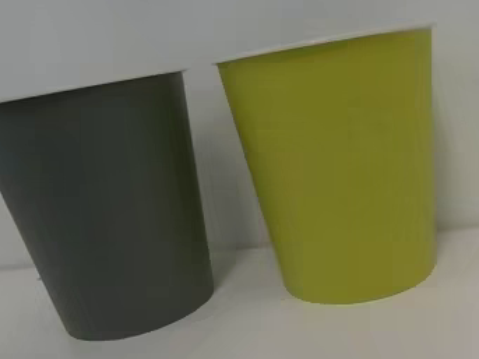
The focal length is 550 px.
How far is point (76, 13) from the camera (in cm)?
63.7
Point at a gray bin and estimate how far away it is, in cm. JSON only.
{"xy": [109, 203], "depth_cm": 46.9}
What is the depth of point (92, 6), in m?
0.630
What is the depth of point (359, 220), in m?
0.478
